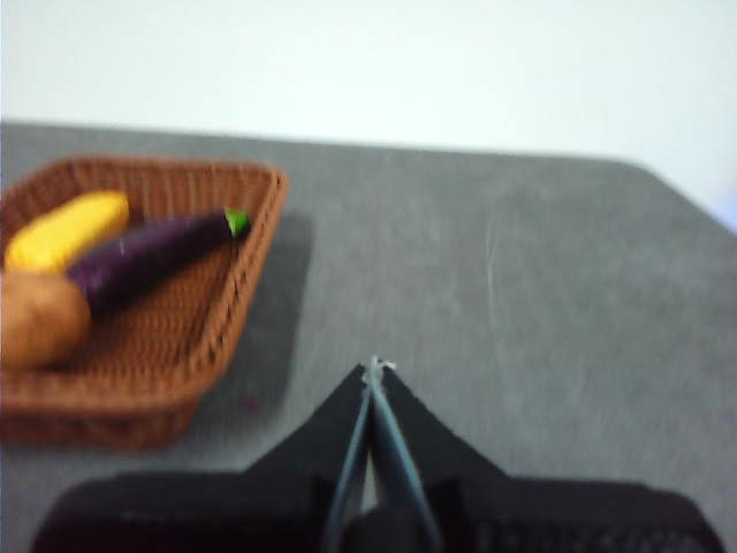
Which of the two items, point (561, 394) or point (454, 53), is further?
point (454, 53)

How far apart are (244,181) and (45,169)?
147 mm

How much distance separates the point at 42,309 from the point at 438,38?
56.3cm

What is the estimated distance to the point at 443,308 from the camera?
392mm

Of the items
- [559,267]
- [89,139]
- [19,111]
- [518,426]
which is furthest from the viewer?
[19,111]

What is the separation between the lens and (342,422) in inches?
3.77

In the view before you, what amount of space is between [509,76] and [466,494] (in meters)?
0.706

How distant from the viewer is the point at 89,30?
2.092 ft

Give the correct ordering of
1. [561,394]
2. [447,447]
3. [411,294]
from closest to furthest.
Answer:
[447,447]
[561,394]
[411,294]

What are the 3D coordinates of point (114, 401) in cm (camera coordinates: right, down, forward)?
(-10.4, 5.0, 20.7)

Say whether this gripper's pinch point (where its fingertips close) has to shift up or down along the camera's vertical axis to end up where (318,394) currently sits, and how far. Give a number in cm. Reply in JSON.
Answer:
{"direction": "down", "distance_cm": 4.4}

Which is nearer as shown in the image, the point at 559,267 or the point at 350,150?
the point at 559,267

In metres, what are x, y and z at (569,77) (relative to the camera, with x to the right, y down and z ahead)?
(0.251, -0.259, 0.684)

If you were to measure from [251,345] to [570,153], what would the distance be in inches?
23.06

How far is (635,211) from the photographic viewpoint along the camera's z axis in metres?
0.585

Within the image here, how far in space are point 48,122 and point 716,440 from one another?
0.796 meters

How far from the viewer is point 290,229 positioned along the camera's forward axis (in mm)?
481

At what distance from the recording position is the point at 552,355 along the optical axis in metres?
0.354

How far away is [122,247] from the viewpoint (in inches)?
12.84

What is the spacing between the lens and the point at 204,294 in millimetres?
364

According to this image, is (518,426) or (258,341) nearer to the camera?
(518,426)

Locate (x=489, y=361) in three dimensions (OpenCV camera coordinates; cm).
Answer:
(7.4, 5.7, 34.3)

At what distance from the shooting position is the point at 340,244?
1.522ft

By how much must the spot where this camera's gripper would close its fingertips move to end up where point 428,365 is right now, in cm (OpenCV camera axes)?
(3.3, 3.3, 20.1)

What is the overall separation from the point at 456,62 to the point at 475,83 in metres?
0.037

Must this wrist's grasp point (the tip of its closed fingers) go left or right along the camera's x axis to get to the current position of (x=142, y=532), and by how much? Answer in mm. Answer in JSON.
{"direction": "left", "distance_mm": 24}

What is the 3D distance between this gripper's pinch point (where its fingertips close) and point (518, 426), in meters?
0.191
